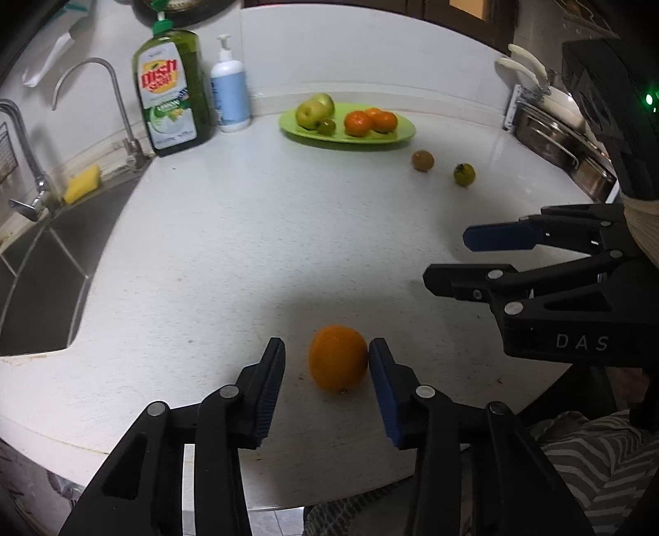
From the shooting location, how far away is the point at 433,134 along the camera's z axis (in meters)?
0.385

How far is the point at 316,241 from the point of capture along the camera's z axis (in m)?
0.203

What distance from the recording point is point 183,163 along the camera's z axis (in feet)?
0.999

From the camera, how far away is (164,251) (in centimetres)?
19.6

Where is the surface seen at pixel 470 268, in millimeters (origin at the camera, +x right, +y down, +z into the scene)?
(70, -6, 109)

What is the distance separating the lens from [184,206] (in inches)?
9.28

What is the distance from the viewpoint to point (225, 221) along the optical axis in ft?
0.715

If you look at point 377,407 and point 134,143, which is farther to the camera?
point 134,143

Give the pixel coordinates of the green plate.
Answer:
(396, 134)

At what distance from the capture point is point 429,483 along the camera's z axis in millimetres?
40

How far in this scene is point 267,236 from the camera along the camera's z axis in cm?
20.5

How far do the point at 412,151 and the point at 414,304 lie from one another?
26.2 centimetres

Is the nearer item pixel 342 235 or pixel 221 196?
pixel 342 235

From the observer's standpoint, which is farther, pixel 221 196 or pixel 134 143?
pixel 134 143

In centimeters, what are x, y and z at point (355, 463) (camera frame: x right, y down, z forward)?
(1.5, 9.7, 10.8)

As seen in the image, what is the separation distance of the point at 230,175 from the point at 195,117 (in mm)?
164

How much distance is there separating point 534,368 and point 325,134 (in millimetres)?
371

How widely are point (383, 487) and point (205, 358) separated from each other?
13.0 centimetres
